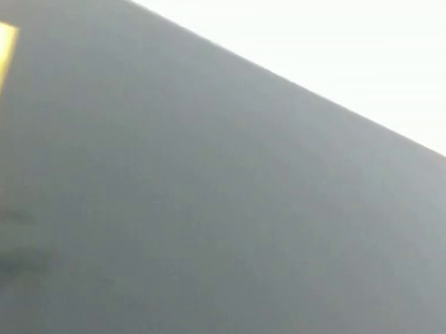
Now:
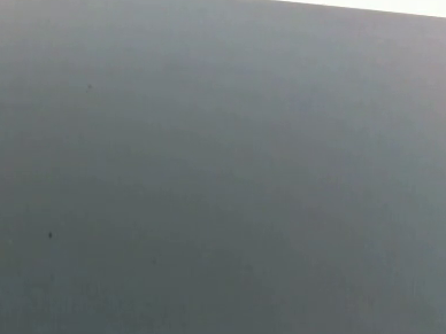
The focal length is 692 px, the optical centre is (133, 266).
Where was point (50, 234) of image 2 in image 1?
[109, 283]
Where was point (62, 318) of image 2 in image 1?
out of view
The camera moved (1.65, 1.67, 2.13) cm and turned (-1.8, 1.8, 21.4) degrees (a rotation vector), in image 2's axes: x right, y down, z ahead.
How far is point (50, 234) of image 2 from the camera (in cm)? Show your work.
Match in image 1: (109, 283)
Lens distortion: small
Corrected for the turn = (109, 283) rotated by (1.8, -1.8, -21.4) degrees = (92, 273)
Parallax in x = 92 − 50 = 42 px
Pixels from centre = 92 − 133 = -41 px
Depth = (focal length × move right − pixels from centre × move ahead) / parallax = (692 × 1.65 − (-41) × 2.13) / 42 = (1141.8 − (-87.33)) / 42 = 1229.13 / 42 = 29.3 cm
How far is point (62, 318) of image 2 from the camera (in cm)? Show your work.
Match in image 1: out of view, so can't triangulate
Depth ≈ 25.6 cm
